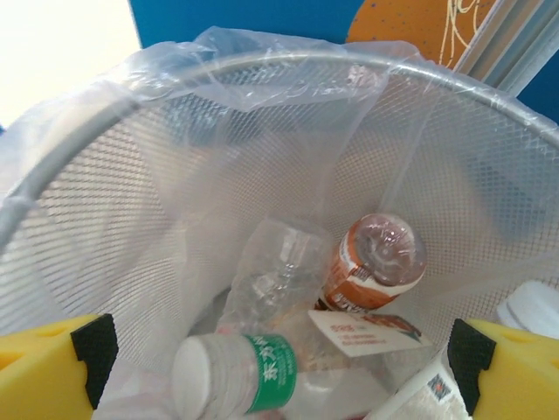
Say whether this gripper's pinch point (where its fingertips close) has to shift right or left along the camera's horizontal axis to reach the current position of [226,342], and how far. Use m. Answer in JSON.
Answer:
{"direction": "left", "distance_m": 0.027}

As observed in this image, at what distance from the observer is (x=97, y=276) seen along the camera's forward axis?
158 millimetres

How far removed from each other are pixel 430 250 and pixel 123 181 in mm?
211

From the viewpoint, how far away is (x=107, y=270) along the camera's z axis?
168mm

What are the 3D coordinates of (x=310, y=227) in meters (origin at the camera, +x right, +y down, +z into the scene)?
(0.026, 0.013, 0.270)

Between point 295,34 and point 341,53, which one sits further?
point 295,34

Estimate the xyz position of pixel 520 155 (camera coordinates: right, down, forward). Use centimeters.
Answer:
(12.3, -2.8, 17.2)

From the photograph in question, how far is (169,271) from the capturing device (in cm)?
23.3

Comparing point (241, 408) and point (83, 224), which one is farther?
point (241, 408)

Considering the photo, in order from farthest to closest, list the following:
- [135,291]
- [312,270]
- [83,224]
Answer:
[312,270] → [135,291] → [83,224]

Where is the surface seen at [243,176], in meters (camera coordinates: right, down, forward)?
(-0.023, -0.022, 0.227)

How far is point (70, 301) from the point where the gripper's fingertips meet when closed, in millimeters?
97

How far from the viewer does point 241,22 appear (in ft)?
0.750

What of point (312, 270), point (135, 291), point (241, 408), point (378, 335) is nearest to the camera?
point (241, 408)

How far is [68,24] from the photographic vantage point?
0.695 feet

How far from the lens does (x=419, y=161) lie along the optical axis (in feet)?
0.699

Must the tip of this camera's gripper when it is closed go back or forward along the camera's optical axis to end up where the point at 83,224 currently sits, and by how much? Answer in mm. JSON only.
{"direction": "forward", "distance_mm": 48}

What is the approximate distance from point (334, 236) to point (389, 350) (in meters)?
0.096

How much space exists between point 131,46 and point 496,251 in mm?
269

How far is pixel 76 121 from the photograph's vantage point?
131 millimetres

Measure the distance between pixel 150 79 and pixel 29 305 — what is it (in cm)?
9.7

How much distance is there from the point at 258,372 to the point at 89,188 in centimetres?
12.0

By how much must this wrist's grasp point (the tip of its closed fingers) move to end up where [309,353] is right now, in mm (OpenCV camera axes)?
(18, 54, 114)

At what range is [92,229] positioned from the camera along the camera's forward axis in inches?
5.83

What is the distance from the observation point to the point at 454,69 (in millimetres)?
295

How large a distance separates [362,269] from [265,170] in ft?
0.314
